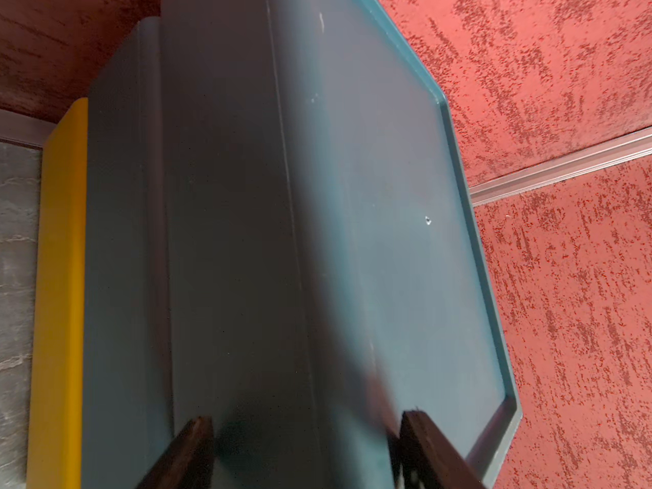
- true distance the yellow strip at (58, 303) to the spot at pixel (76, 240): 3.5 cm
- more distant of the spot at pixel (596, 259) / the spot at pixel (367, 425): The spot at pixel (596, 259)
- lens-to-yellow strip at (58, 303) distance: 17.7 cm
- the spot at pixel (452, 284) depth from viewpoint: 17.3 cm
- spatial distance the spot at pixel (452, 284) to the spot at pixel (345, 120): 10.0 cm
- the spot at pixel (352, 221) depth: 9.6 cm
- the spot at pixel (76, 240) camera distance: 17.1 cm
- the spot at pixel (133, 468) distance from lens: 12.1 cm
